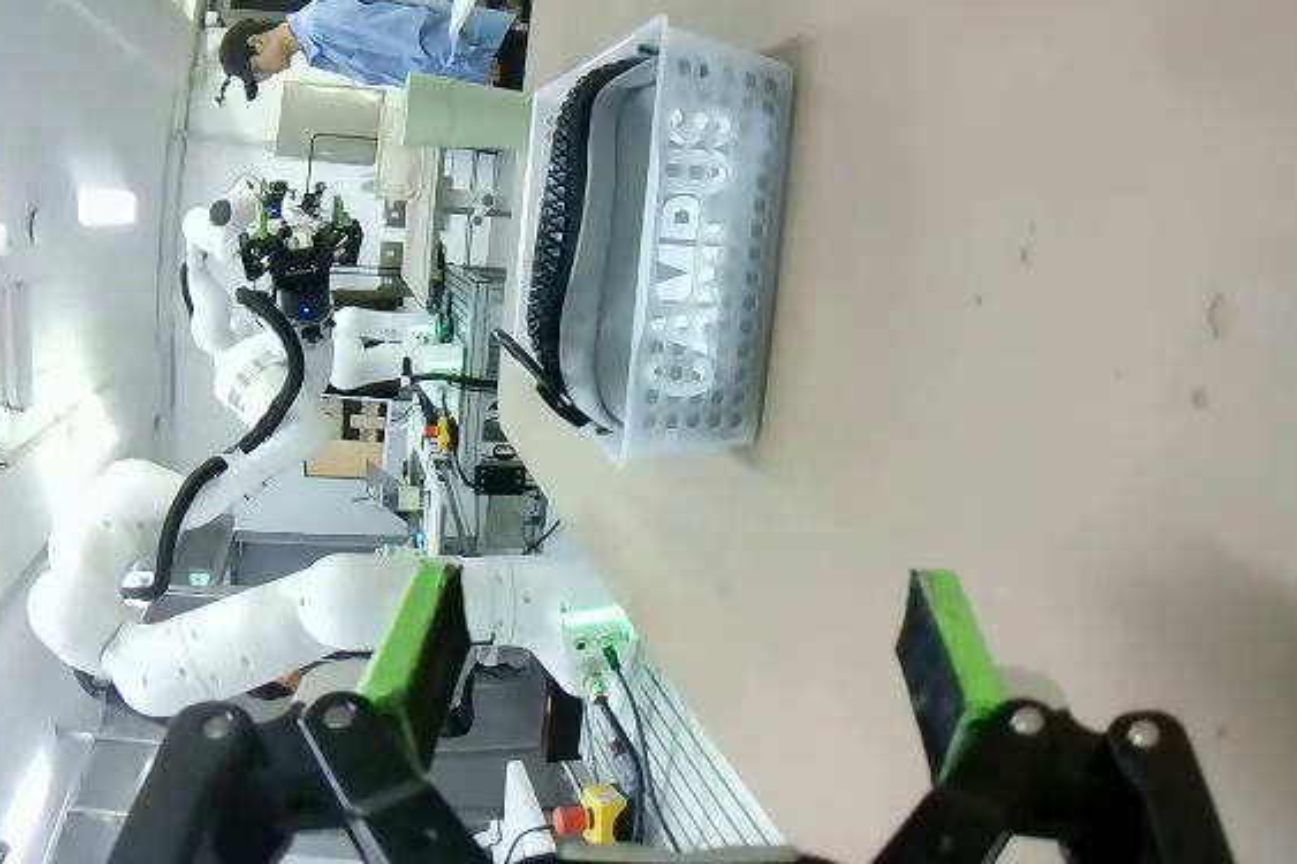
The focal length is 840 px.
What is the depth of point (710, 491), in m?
0.512
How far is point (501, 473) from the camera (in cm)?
214.6
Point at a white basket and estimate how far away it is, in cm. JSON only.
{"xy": [719, 139], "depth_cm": 38.7}
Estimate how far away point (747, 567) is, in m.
0.467
